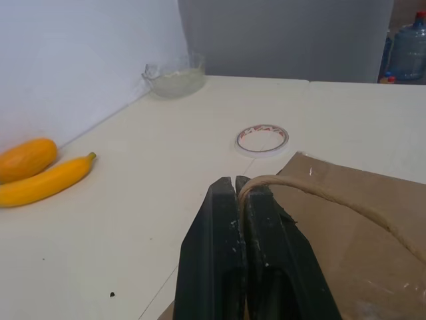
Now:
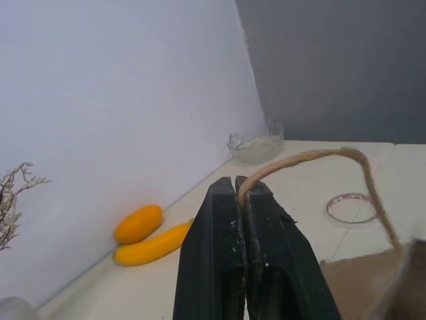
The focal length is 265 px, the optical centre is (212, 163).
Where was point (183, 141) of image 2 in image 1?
[84, 63]
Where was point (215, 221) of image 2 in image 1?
on the gripper
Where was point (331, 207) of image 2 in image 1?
[242, 138]
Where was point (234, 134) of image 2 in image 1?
[151, 64]
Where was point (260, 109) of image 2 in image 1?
[182, 39]
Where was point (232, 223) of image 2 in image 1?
on the gripper
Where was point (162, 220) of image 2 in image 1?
[58, 156]
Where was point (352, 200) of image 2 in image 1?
[262, 131]
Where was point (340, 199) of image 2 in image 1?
[251, 130]
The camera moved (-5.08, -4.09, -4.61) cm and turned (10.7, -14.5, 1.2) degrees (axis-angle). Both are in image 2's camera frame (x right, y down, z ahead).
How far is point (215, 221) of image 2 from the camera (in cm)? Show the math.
In image 1: it moves with the camera, so can't triangulate
Depth by eye ≈ 6.7 cm
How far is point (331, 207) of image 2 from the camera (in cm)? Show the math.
In image 1: (242, 138)
Lens distortion: small
Without the rotation = (242, 138) rotated by (-10.7, 14.5, -1.2) degrees = (314, 186)
Disparity in y = 186 - 207 = -21 px
Pixels from centre = 186 - 163 = 23 px
Depth = (focal length × move down - pixels from centre × move ahead) / disparity = (265 × (-4.09) - 23 × (-4.61)) / (-21) = (-1083.85 - (-106.03)) / (-21) = -977.82 / (-21) = 46.6 cm
